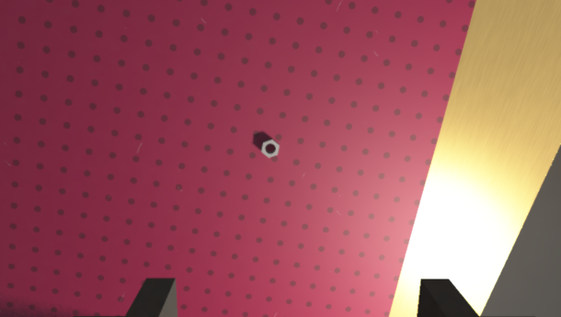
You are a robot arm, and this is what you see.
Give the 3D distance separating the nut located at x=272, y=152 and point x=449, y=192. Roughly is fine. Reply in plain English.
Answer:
Roughly 19cm.
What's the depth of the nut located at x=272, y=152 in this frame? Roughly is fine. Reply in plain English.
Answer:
Close to 37cm.
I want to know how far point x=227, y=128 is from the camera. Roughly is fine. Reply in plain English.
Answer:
Around 37cm.
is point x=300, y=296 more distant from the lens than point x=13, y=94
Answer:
yes
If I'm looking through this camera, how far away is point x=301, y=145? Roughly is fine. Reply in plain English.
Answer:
Roughly 38cm from the viewpoint.
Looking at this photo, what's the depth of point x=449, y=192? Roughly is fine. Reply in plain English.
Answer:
Estimated at 41cm.
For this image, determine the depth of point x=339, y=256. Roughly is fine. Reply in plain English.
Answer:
The depth is 41cm.
